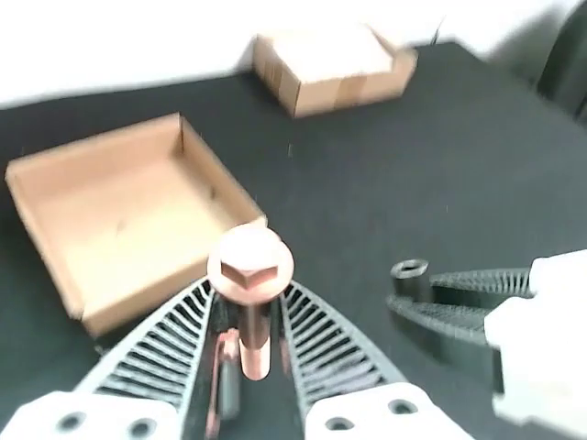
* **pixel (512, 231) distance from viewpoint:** 49.3 cm
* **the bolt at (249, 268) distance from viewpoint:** 9.9 cm
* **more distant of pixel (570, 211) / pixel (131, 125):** pixel (570, 211)
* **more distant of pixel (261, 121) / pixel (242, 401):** pixel (261, 121)
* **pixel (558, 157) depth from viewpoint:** 62.7 cm
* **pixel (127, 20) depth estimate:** 47.4 cm
